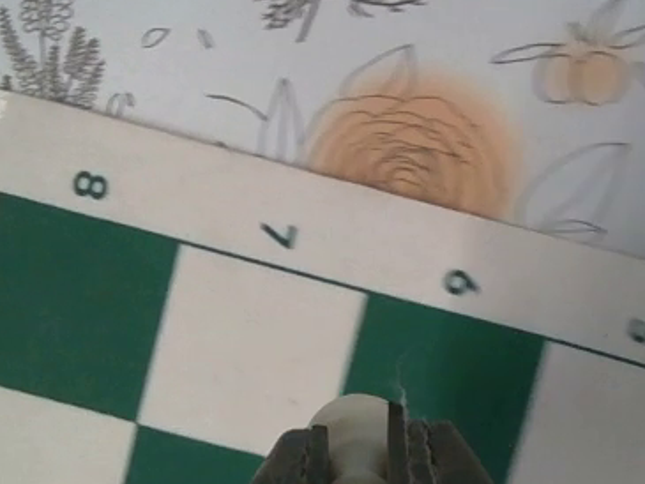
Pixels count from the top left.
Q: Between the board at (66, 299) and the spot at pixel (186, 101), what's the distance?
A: 0.045 metres
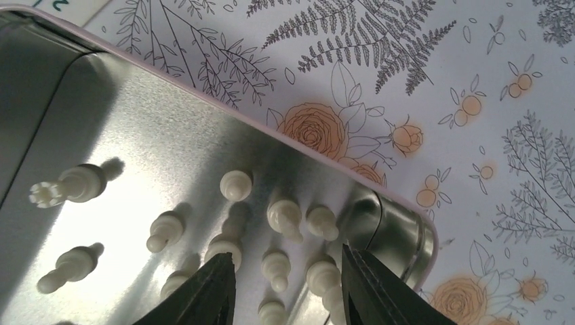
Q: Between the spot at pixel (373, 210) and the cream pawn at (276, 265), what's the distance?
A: 0.063 metres
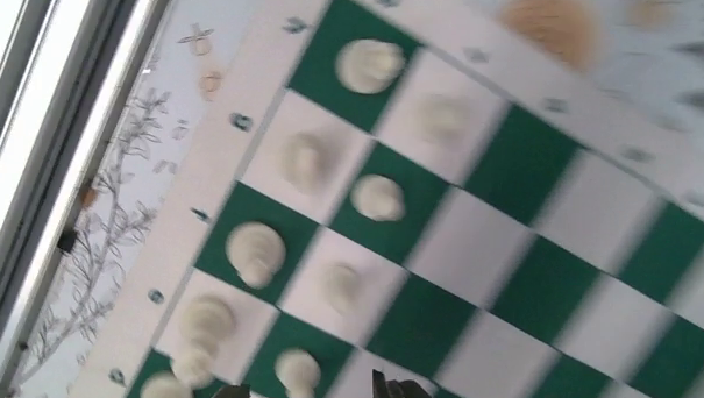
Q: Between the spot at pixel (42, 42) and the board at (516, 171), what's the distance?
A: 0.173 metres
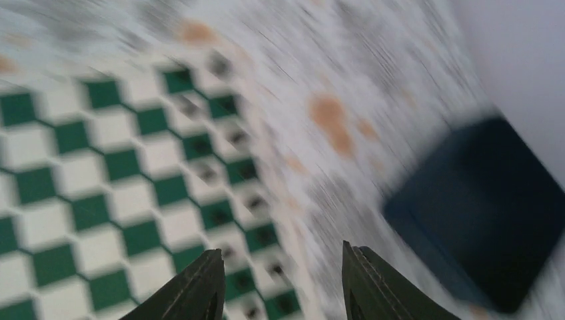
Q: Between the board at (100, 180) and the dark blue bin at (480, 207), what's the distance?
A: 0.470 metres
